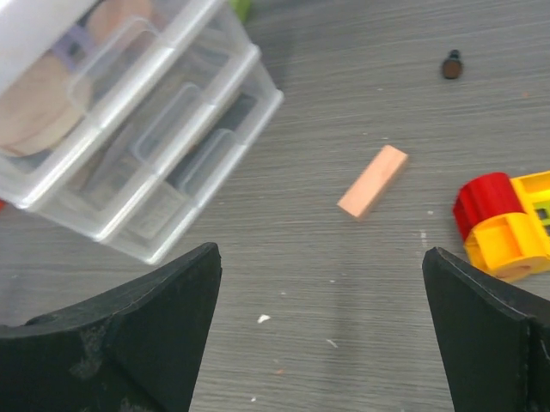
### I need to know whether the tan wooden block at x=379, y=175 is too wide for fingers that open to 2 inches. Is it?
No

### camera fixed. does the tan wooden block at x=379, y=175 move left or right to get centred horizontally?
Left

